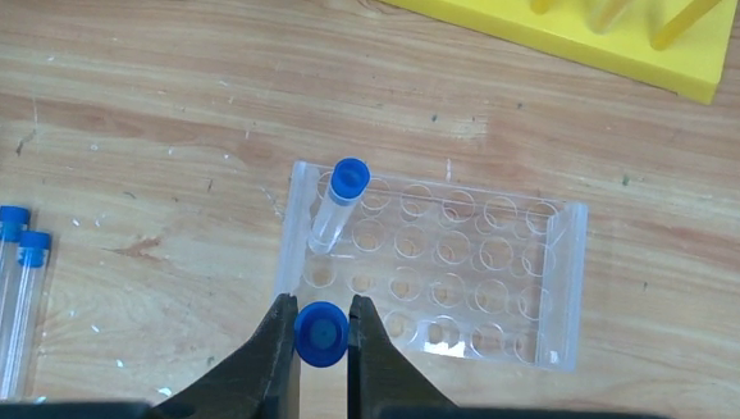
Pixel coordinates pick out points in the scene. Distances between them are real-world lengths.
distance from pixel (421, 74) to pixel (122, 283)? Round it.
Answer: approx. 19 centimetres
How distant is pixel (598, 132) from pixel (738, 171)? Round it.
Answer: approx. 7 centimetres
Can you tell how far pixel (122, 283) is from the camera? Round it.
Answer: approx. 27 centimetres
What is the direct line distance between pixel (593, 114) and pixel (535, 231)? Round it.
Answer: approx. 7 centimetres
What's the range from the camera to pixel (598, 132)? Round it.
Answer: approx. 29 centimetres
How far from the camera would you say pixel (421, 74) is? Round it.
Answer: approx. 30 centimetres
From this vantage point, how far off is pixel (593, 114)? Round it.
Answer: approx. 30 centimetres
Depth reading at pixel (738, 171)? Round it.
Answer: approx. 29 centimetres
